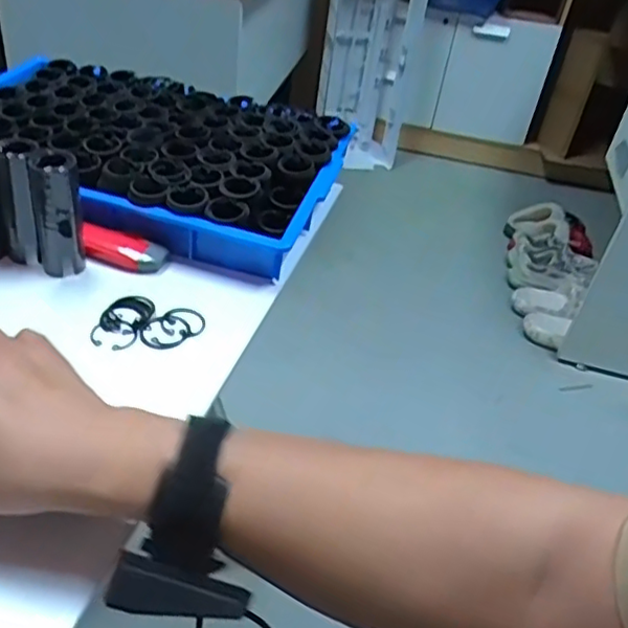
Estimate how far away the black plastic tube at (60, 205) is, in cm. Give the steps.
Opposite edges: (49, 149), (65, 276)
Physical size ≈ 10.6 cm
Size in the image = √((65 − 49)² + (276 − 149)²) = 128 px
Focal length ≈ 670 px
Distance from the camera = focal length × physical size / size in the image = 670 × 10.6 / 128 = 55.5 cm
